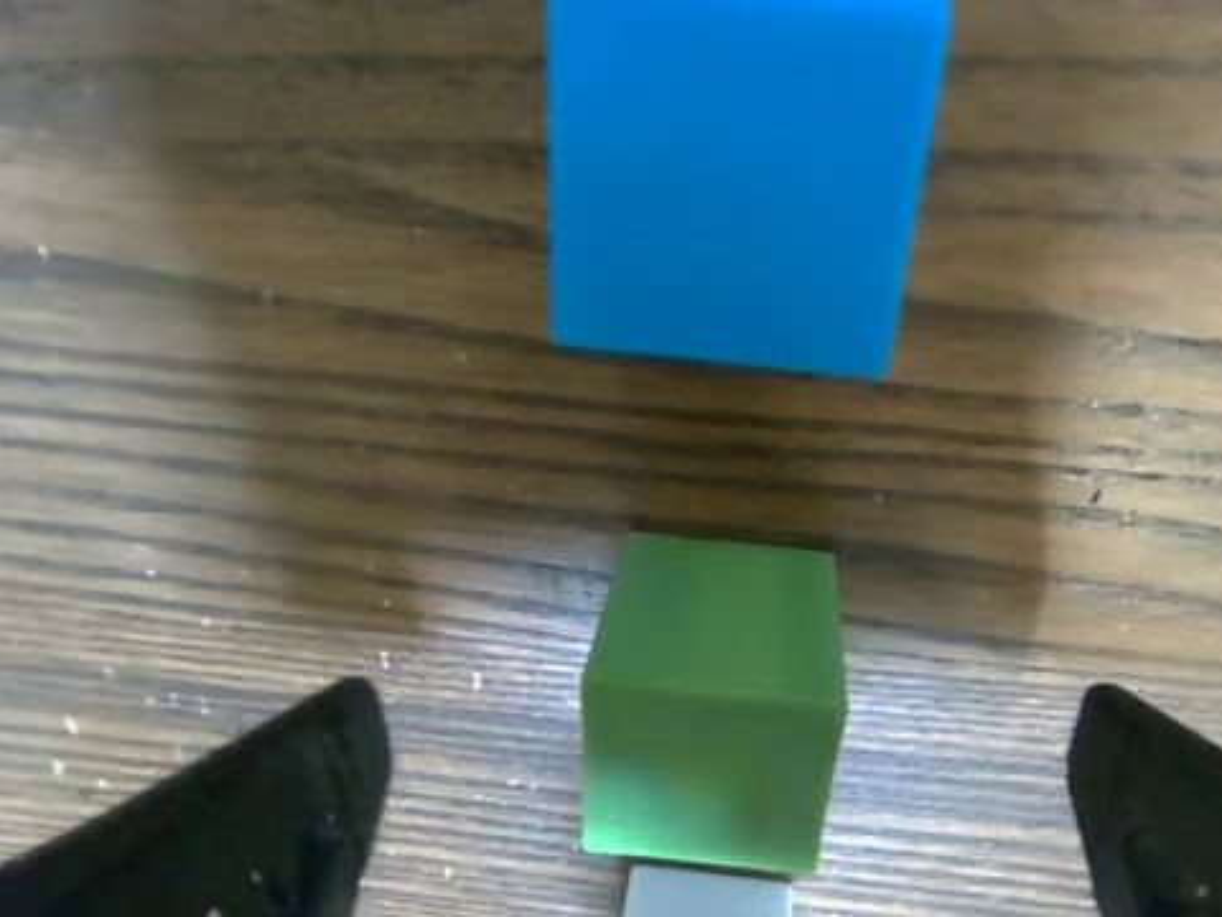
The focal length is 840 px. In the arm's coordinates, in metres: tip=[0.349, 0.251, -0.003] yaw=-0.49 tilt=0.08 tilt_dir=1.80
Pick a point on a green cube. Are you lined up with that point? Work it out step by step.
Green cube: pixel (709, 734)
Going straight down, the gripper lands at: (729, 723)
Gap right in the picture ≈ -0.001 m
Gap up in the picture ≈ 0.011 m
Picture right, in the arm's axes = (cos(yaw), sin(yaw)) = (cos(-0.49), sin(-0.49)) = (0.882, -0.471)
Picture up, in the arm's axes = (-sin(yaw), cos(yaw)) = (0.471, 0.882)
Move = gap right × picture right + gap up × picture up = -0.001 × (0.882, -0.471) + 0.011 × (0.471, 0.882) = (0.004, 0.010) m
Goal = tip + move = (0.349, 0.251) + (0.004, 0.010) = (0.353, 0.261) m
Length of the move = √(0.004² + 0.010²) = 0.011 m
Lined up (within 0.02 m)? 0.011 < 0.02, so yes
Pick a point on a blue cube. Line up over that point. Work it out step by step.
Blue cube: pixel (744, 169)
Going straight down, the gripper lands at: (729, 723)
Gap right in the picture ≈ 0.000 m
Gap up in the picture ≈ 0.064 m
Picture right, in the arm's axes = (cos(yaw), sin(yaw)) = (cos(-0.49), sin(-0.49)) = (0.882, -0.471)
Picture up, in the arm's axes = (-sin(yaw), cos(yaw)) = (0.471, 0.882)
Move = gap right × picture right + gap up × picture up = 0.000 × (0.882, -0.471) + 0.064 × (0.471, 0.882) = (0.030, 0.056) m
Goal = tip + move = (0.349, 0.251) + (0.030, 0.056) = (0.379, 0.307) m
Length of the move = √(0.030² + 0.056²) = 0.064 m
Already lined up (within 0.02 m)? 0.064 ≥ 0.02, so no
